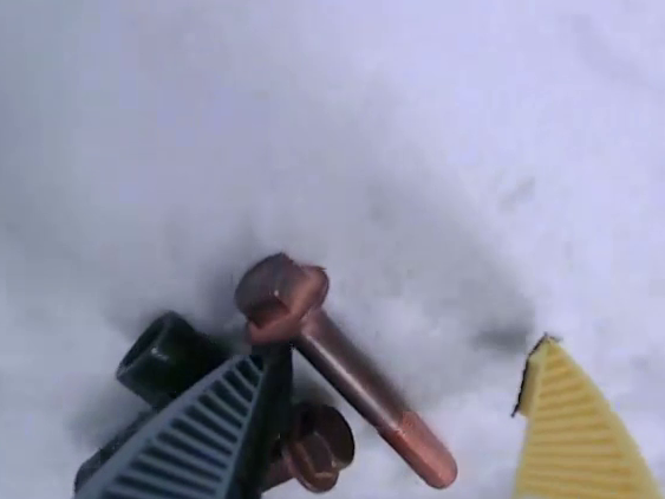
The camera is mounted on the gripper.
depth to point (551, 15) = 9.9 cm
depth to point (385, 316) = 12.1 cm
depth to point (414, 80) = 10.2 cm
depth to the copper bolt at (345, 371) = 12.0 cm
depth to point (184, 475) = 8.7 cm
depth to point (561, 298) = 12.0 cm
